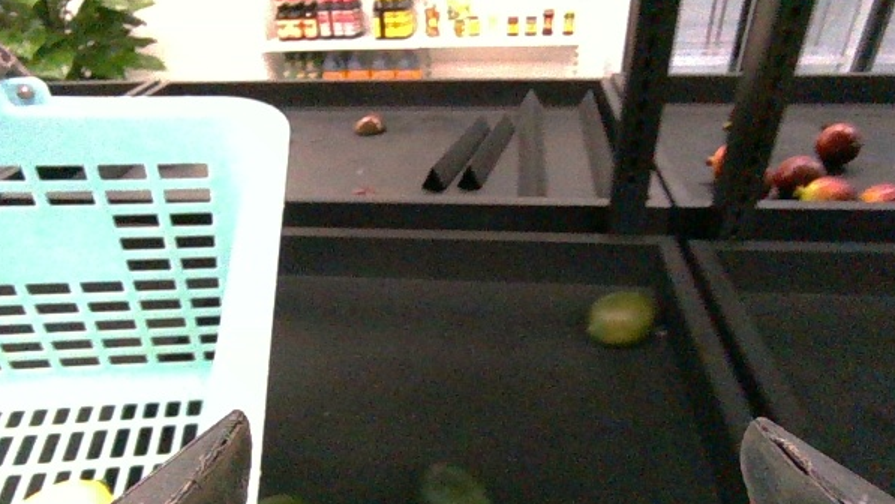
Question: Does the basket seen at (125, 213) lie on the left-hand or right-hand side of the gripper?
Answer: The answer is left.

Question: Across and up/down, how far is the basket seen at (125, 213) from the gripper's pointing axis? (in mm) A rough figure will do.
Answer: It's 189 millimeters left and 54 millimeters down.

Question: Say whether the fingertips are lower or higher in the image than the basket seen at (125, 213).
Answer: The fingertips are lower in the image.

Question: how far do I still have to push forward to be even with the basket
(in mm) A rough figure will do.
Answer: 236 millimeters along the approach axis.

